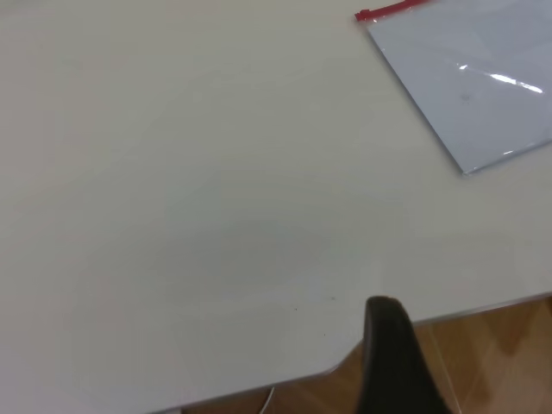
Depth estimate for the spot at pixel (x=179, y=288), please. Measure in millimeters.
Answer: 486 mm.
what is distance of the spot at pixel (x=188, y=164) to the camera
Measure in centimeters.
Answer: It's about 54.4 cm away.
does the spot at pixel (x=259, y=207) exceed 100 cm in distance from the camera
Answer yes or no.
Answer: No.
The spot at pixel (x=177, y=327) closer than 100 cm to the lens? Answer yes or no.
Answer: Yes.
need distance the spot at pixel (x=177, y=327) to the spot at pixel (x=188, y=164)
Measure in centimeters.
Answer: ~16.9 cm
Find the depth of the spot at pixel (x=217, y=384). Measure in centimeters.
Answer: About 45.0 cm.
